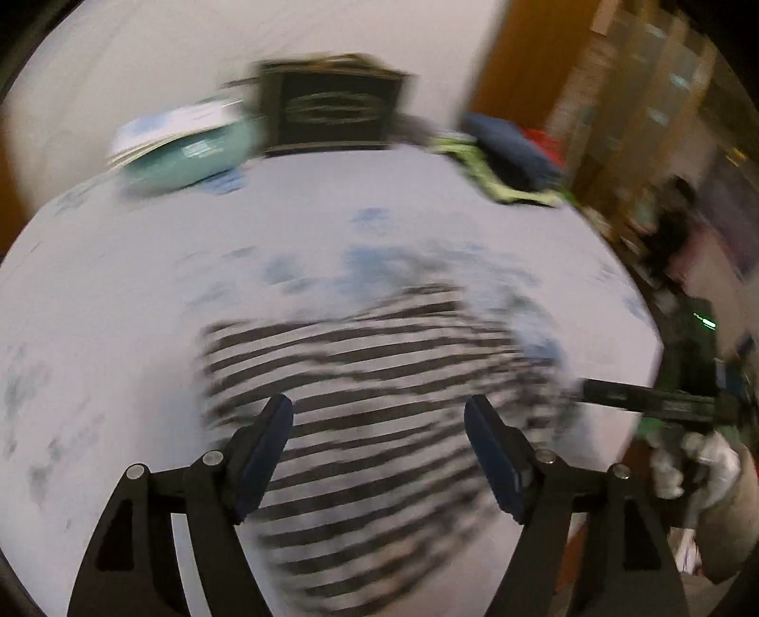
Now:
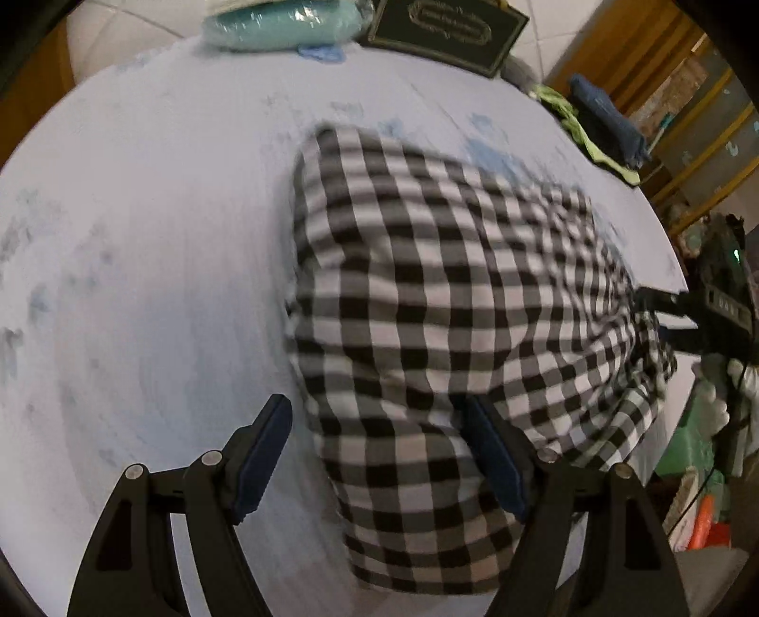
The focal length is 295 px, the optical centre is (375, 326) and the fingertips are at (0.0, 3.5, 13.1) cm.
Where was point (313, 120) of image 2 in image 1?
[215, 279]
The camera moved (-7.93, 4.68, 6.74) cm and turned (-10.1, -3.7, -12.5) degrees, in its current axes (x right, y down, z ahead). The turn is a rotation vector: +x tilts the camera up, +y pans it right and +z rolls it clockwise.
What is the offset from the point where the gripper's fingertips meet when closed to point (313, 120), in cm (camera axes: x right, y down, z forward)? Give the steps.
Match in image 1: (215, 279)
Lens distortion: too large to triangulate
Estimated depth ≈ 20.9 cm
Right of the camera ≈ -5.5 cm
Down from the camera ≈ -18.2 cm
Offset = (right, down, depth) - fingertips = (-5.5, -18.2, 20.9) - (0.0, 3.5, 13.1) = (-5.5, -21.7, 7.8) cm
Between the fingers? no
